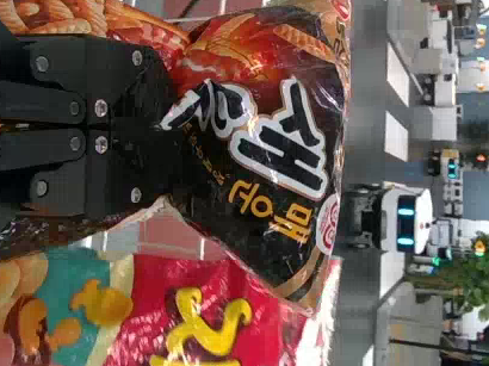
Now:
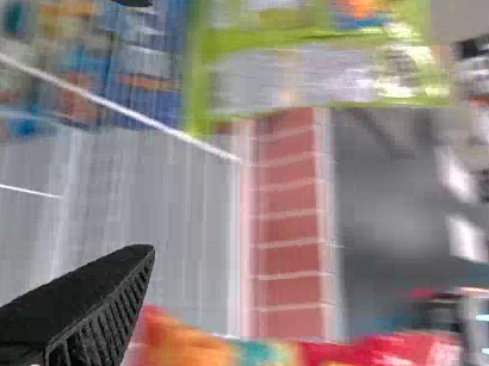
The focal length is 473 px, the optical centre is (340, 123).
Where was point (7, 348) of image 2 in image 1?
on the gripper
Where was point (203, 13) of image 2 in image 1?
out of view
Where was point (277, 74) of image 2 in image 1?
out of view
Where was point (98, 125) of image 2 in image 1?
out of view
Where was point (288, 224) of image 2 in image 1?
hidden
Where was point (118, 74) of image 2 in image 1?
out of view
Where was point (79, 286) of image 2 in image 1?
on the gripper
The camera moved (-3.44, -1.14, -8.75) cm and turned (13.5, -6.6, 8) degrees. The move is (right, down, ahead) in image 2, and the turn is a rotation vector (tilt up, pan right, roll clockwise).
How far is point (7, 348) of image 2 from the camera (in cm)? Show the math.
Same point in image 1: it moves with the camera, so can't triangulate
Depth by eye ≈ 9.0 cm
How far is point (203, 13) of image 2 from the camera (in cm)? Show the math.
Same point in image 1: out of view, so can't triangulate
Depth by eye ≈ 44.6 cm
